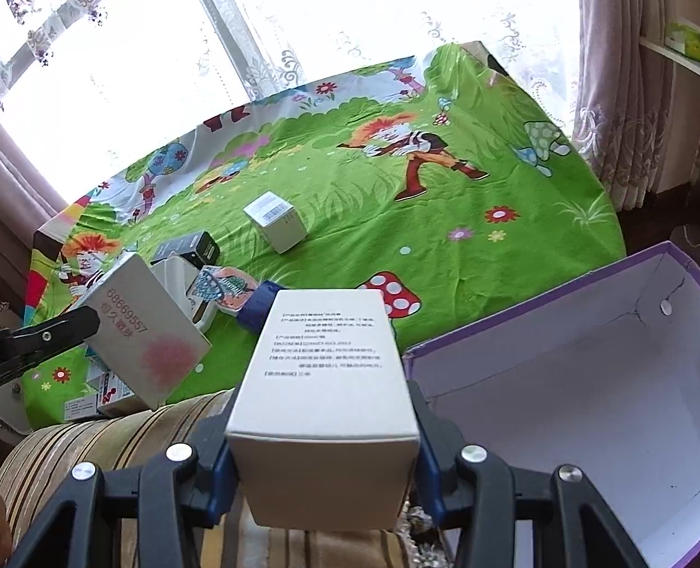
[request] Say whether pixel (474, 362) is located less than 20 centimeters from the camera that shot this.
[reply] no
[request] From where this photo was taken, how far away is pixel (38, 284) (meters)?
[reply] That's 0.421 meters.
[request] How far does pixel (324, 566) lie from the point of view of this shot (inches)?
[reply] 4.2 inches or so.
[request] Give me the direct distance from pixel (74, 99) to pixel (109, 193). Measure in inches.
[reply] roughly 11.5 inches
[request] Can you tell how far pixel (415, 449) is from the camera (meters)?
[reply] It's about 0.079 meters away.
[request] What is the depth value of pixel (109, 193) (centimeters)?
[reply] About 64.5 centimeters from the camera.
